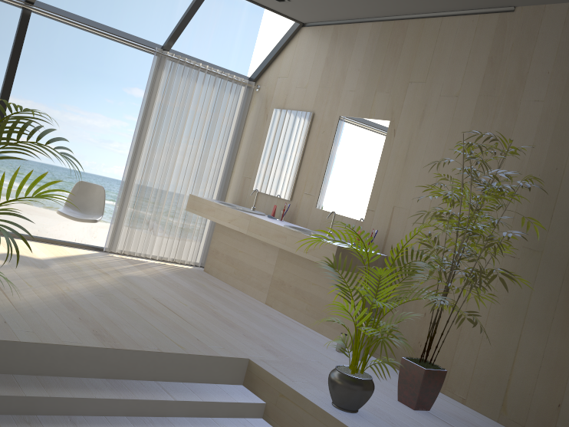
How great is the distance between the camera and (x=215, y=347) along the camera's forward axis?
171 inches

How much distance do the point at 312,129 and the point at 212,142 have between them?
1.25 meters

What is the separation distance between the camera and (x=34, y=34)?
15.5 meters

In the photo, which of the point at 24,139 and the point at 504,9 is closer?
the point at 504,9

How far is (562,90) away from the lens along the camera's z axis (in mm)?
4430

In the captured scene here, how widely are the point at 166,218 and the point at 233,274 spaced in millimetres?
909

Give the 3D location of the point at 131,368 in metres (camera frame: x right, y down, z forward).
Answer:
(-0.86, 0.87, 3.83)

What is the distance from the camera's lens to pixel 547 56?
456 cm

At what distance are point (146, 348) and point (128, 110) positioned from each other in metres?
13.5

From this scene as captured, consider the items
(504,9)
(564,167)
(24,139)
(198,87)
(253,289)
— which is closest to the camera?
(564,167)

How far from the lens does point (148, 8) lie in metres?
16.4

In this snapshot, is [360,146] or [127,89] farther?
[127,89]

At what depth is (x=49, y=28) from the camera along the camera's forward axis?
15630mm

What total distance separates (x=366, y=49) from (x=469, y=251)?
2.57m

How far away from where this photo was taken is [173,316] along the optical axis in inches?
191

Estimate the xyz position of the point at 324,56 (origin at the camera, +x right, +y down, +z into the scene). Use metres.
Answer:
(0.39, -1.51, 6.49)

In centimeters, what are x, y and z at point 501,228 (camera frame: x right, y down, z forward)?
(146, 10, 461)

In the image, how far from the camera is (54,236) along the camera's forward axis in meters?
16.4

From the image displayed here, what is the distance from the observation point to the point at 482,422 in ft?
14.1

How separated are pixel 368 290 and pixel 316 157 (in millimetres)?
2776

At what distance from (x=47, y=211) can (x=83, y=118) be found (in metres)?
2.43

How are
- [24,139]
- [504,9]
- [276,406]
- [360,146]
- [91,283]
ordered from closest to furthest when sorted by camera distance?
[276,406]
[504,9]
[91,283]
[360,146]
[24,139]
